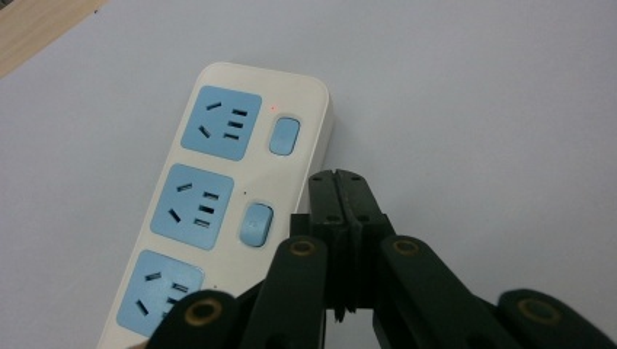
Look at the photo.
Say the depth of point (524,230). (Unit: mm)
About 147 millimetres from the camera.
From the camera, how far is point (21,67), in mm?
Maybe 227 millimetres.
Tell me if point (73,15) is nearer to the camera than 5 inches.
no
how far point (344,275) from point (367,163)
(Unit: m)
My estimate is 0.093 metres.
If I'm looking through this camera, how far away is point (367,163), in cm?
Roughly 16.6 centimetres.
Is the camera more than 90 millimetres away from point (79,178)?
yes
